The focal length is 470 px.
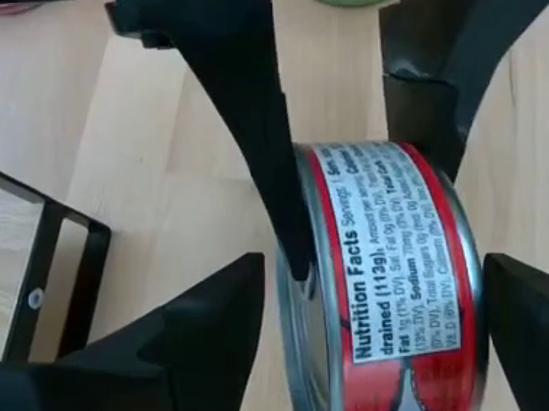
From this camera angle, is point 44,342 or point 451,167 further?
point 44,342

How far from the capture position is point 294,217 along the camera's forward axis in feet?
0.38

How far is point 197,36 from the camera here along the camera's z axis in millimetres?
88

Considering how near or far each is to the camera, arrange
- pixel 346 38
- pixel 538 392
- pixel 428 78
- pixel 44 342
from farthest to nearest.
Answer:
1. pixel 346 38
2. pixel 44 342
3. pixel 428 78
4. pixel 538 392

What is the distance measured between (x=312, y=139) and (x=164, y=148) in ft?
0.23

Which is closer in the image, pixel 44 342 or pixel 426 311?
pixel 426 311

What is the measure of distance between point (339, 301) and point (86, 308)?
0.16 meters

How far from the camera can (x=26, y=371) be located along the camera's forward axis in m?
0.04

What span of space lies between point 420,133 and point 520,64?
5.26 inches

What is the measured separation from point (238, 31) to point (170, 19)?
1.2 cm

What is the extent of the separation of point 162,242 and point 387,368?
0.476 feet

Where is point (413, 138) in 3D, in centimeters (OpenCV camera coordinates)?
(3.8, -1.8, 12.3)

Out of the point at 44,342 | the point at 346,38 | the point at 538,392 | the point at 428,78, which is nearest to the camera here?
the point at 538,392

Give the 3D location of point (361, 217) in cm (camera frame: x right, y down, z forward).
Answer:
(1.7, 0.2, 9.2)

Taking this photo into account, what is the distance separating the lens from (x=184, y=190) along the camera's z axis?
222mm

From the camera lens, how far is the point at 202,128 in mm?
231

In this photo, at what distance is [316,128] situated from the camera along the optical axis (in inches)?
8.70

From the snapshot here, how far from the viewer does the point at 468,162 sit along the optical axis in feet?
0.67

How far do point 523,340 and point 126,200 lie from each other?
0.610 feet

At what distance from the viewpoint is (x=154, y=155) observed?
0.23 meters

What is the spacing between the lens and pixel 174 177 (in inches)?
8.87

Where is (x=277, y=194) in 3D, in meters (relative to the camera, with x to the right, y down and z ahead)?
(0.001, -0.003, 0.112)

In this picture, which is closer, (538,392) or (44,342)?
(538,392)
